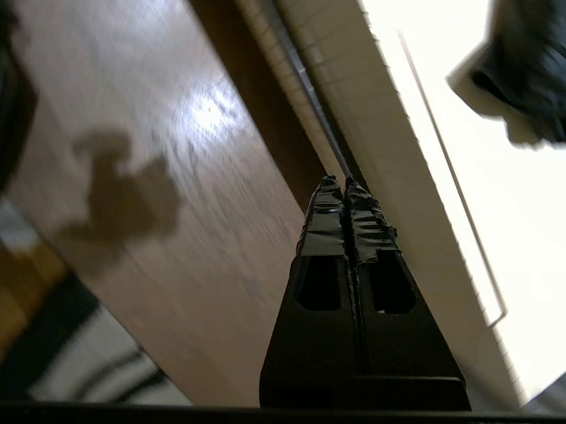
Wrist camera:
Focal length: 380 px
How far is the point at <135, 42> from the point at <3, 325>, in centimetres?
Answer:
50.7
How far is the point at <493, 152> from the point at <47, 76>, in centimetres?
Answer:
62.5
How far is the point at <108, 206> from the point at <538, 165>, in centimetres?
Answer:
61.9
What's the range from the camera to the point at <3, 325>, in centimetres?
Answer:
64.4
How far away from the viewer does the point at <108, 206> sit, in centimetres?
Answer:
65.5
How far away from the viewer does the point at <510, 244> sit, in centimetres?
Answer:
35.5
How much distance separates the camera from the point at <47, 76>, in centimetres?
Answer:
59.5
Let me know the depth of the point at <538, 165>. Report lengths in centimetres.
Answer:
34.6
